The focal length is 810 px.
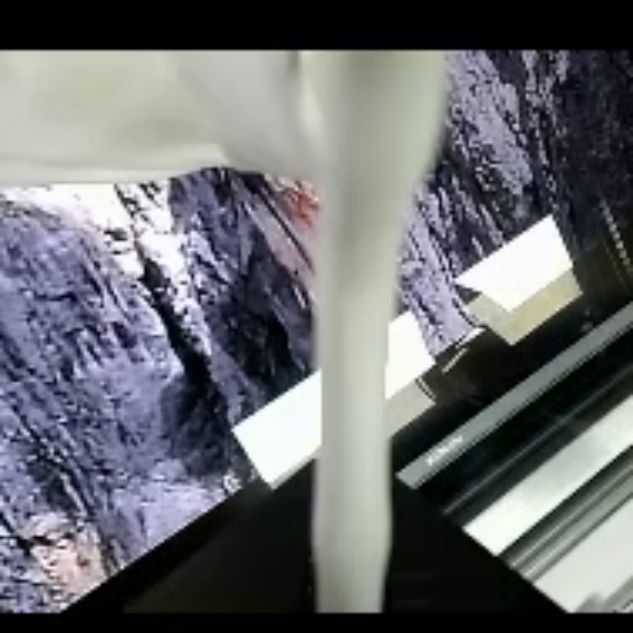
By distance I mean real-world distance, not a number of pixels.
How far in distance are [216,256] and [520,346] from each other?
182 millimetres

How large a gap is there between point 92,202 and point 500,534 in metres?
0.27

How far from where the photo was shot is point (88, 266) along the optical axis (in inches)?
13.96

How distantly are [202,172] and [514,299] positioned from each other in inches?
7.38

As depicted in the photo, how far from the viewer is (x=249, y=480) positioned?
38.5 centimetres

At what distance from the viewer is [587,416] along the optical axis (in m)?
0.46

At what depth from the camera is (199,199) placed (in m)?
0.38

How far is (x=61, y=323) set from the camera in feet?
1.15

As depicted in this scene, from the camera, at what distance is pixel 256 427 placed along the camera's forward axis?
0.39 meters

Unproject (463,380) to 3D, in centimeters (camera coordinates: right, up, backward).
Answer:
(8.0, -3.4, -43.4)

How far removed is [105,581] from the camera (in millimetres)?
356

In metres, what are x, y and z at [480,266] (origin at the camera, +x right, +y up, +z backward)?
(0.090, 0.027, -0.441)

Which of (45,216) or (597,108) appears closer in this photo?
(45,216)

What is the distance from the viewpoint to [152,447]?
14.42 inches

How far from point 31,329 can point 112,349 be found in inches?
1.38

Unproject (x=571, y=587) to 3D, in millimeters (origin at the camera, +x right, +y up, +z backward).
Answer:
(142, -151, -442)

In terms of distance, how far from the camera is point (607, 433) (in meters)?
0.47

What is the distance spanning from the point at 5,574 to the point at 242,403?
0.13 meters

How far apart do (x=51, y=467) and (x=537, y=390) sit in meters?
0.26
